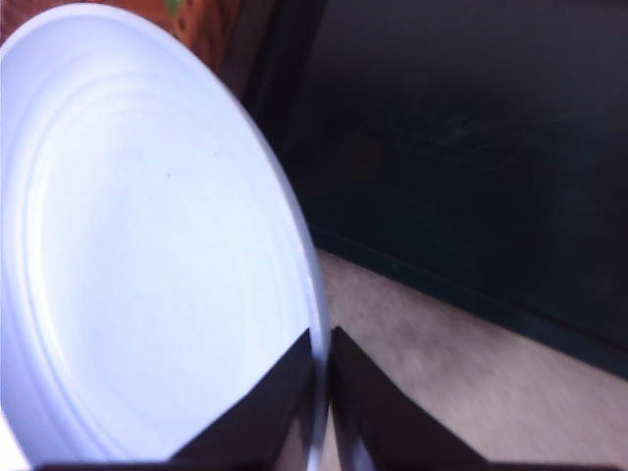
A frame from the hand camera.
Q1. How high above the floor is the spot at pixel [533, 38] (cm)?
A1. 0.0 cm

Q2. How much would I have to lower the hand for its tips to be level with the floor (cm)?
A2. 11.0 cm

